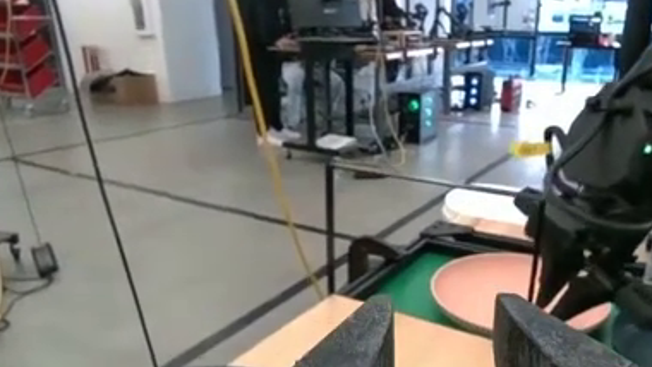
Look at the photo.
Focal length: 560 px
- sensor-to-spot at <191, 266> distance: 2.82 m
- measured depth of the spot at <115, 141>: 5.35 m
- the spot at <57, 251> depth estimate: 3.04 m
